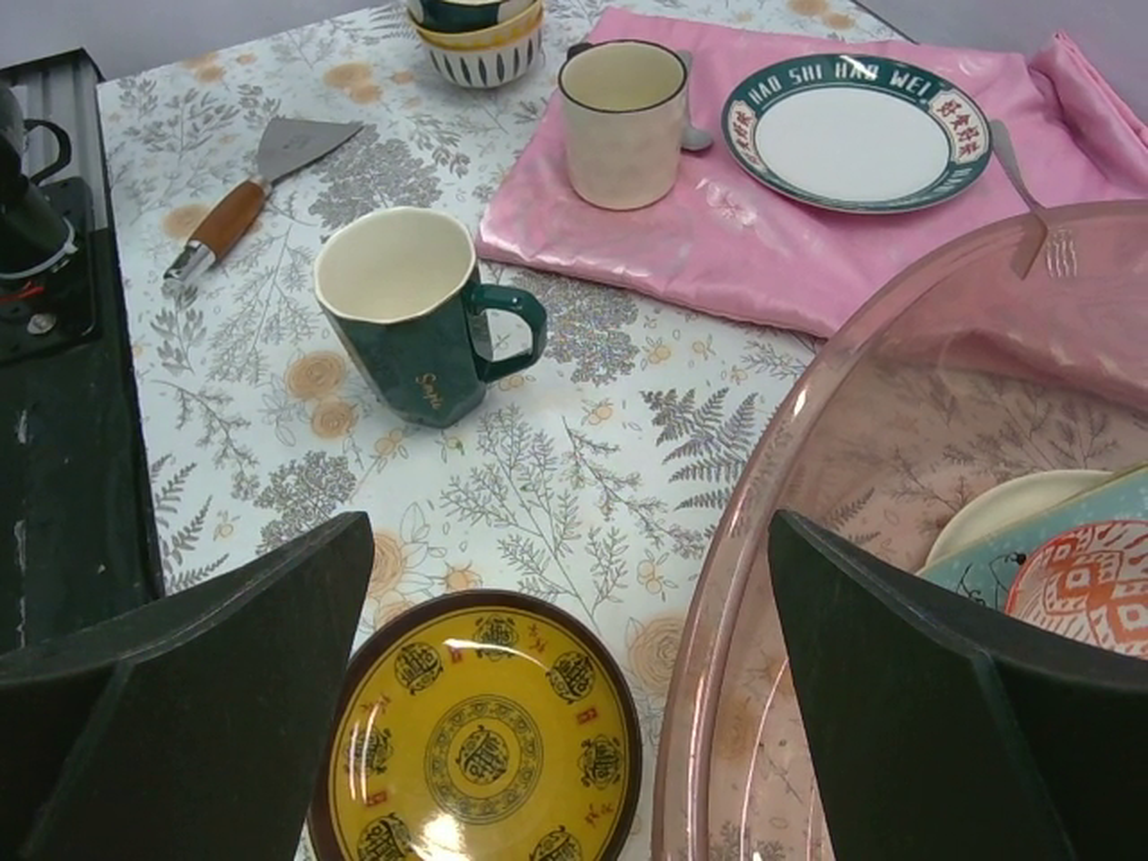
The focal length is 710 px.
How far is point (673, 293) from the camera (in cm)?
46.4
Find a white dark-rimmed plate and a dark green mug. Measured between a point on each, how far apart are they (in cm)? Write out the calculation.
White dark-rimmed plate: at (851, 133), depth ≈ 55.4 cm
Dark green mug: at (404, 300), depth ≈ 37.7 cm
Difference in the image plane ≈ 35.3 cm
Depth difference = 55.4 - 37.7 = 17.7 cm
Distance = √(difference in the image plane² + depth difference²) = √(35.3² + 17.7²) = 39.5 cm
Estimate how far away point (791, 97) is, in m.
0.581
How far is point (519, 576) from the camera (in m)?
0.380
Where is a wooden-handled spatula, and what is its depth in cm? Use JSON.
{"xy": [293, 144], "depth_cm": 60.2}
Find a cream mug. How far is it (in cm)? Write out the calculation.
Pixel: (623, 88)
Opposite edges: (623, 42), (623, 208)
Apparent size = 208 - 42 = 166 px
Actual size ≈ 11.7 cm
Distance = focal length · actual size / apparent size = 710 · 11.7 / 166 = 50.0 cm
